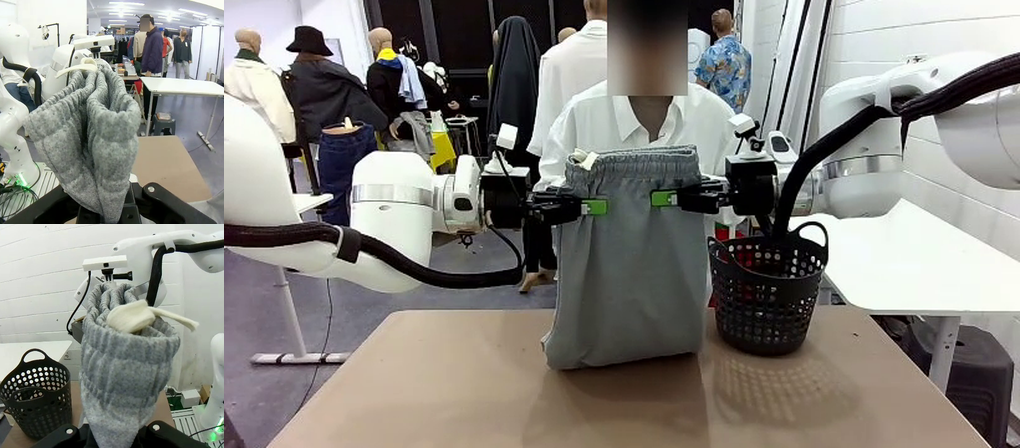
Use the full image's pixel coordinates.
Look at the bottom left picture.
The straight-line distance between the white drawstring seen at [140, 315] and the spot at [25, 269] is 187.2 centimeters.
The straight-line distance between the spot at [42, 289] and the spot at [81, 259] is 47.2 centimeters.
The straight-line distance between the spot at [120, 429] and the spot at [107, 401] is 1.6 centimeters.
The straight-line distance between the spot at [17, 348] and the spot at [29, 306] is 57.5 centimeters.
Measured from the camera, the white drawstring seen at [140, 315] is 9.1 centimeters away.
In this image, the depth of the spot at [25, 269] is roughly 163.1 centimeters.
